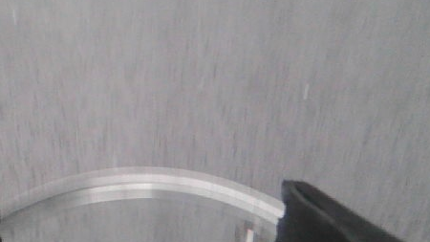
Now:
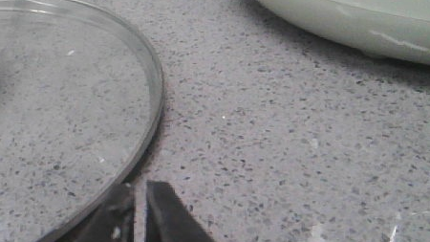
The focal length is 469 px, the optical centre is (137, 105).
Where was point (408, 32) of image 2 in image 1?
out of view
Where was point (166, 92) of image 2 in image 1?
out of view
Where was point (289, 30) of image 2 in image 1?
out of view
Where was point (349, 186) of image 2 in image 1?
out of view
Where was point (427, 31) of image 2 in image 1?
out of view
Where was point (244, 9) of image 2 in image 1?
out of view
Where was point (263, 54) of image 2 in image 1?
out of view
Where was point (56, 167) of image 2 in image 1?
out of view
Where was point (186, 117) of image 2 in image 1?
out of view
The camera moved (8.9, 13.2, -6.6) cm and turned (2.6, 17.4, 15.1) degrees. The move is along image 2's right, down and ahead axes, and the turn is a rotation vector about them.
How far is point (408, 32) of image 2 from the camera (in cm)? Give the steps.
In image 1: out of view, so can't triangulate
Estimated depth ≈ 21.3 cm
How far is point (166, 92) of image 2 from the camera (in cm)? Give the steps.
In image 1: out of view, so can't triangulate
Estimated depth ≈ 23.7 cm
